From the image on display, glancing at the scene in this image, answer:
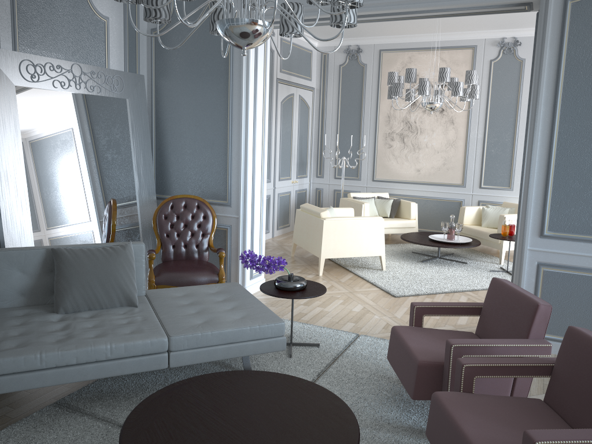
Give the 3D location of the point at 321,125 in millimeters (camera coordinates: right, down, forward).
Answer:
(376, -1313, 7660)

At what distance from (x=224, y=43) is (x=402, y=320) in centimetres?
254

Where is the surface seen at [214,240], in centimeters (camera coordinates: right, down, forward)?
(-69, 23, 429)

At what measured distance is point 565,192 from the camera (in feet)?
10.3

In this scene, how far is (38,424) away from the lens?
227cm

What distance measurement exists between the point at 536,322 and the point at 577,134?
141cm

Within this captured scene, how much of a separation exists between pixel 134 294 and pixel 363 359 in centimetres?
138

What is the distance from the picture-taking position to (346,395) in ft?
8.62

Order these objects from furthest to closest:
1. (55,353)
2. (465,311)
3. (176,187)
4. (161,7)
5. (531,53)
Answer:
(531,53) → (176,187) → (465,311) → (55,353) → (161,7)

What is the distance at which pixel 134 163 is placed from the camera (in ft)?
13.7

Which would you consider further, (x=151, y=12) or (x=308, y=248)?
(x=308, y=248)

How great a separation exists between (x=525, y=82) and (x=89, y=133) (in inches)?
206

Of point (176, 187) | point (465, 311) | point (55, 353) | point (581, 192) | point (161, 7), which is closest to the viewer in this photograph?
point (161, 7)

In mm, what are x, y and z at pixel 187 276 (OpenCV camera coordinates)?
(-783, 455, 3703)

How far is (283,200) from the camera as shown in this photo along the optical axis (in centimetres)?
702

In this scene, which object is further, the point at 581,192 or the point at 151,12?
the point at 581,192

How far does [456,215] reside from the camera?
22.9ft

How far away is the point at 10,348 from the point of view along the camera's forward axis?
220cm

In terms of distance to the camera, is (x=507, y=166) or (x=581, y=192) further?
(x=507, y=166)

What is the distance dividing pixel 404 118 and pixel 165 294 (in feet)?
16.4

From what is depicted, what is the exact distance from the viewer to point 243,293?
308cm

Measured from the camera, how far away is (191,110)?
424 centimetres

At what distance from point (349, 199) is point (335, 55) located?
2.24m
